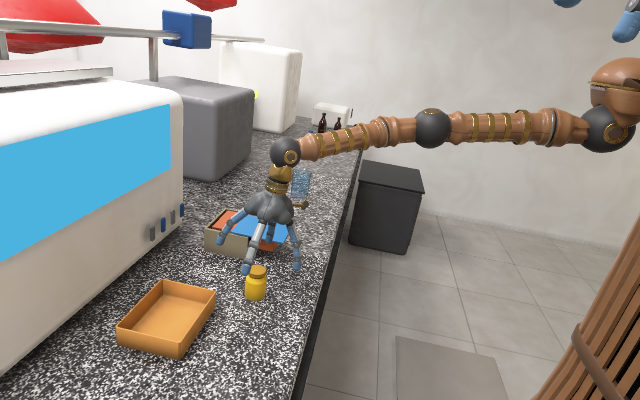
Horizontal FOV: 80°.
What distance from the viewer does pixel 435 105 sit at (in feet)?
12.52

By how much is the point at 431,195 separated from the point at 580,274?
5.005 feet

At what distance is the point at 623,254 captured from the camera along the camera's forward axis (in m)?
1.00

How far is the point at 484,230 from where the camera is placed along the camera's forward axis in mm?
4044

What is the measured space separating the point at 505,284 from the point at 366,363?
160.5 centimetres

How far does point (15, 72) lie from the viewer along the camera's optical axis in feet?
2.98

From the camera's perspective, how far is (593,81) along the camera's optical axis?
97.8 centimetres

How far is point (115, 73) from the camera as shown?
4245 mm

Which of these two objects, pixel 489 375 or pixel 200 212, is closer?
pixel 200 212

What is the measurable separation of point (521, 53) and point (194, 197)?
3.32 m

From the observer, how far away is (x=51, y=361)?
823 millimetres

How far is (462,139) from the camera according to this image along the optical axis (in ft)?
3.40

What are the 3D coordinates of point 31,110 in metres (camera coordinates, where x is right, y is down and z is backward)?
(-0.588, -0.182, -0.777)

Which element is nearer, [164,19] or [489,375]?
[164,19]

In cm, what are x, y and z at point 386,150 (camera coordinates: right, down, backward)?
(70.8, -52.7, -406.2)

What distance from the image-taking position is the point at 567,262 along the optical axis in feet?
11.91

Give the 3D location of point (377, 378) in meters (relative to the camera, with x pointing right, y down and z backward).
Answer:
(0.308, 0.955, -2.041)

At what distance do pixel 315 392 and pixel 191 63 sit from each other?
350.9 cm

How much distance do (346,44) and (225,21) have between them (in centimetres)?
125.0

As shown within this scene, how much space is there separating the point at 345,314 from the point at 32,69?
206.0 centimetres

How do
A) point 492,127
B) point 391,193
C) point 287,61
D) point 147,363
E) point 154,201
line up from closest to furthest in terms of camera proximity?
point 147,363 < point 492,127 < point 154,201 < point 287,61 < point 391,193

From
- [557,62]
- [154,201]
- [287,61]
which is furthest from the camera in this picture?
[557,62]

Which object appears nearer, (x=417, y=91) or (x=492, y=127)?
(x=492, y=127)
